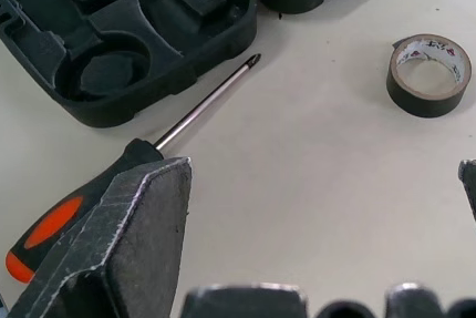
If this image were projected onto a see-through screen, is the tape on the right or left for viewers on the projector's side?
Answer: right
When adding a border on one side to centre the tape, which side gets the border, left or right?
Answer: right
